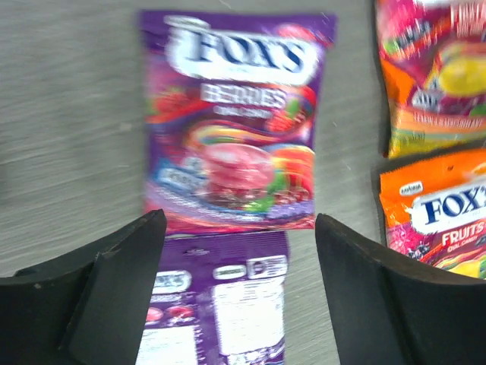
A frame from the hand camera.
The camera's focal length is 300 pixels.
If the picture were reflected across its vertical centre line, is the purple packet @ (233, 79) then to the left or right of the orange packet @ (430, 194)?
right
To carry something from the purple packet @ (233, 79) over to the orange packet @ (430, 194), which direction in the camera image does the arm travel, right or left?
right
